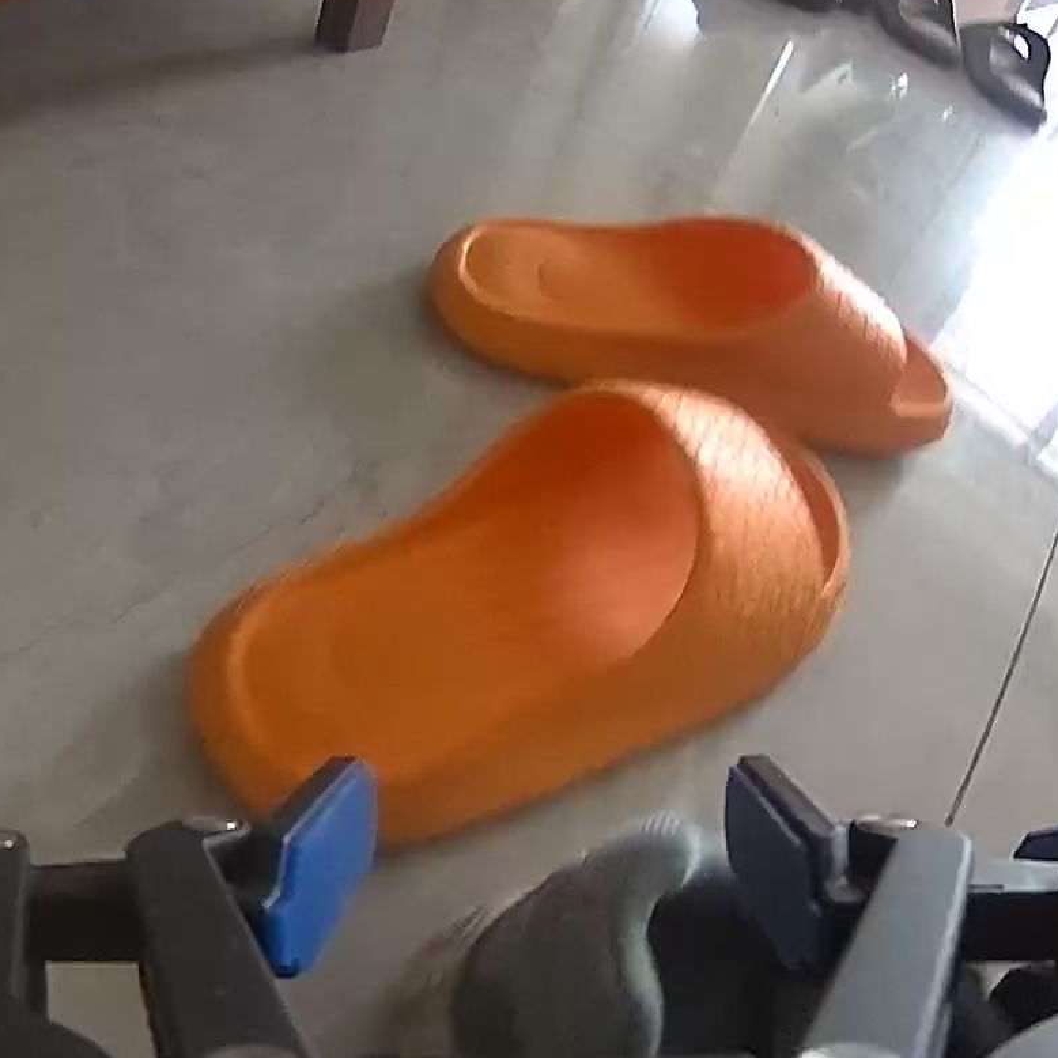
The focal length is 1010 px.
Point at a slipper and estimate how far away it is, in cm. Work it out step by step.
Position in the image: (638, 559)
Edge pixels: (451, 486), (598, 768)
Apparent size = sqrt((598 - 451)**2 + (768 - 486)**2) = 318 px
True size ~ 9.1 cm
Depth = focal length * true size / apparent size = 1010 * 9.1 / 318 = 28.9 cm
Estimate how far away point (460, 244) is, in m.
0.397
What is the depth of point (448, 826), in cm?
25.4
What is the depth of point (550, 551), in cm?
28.1
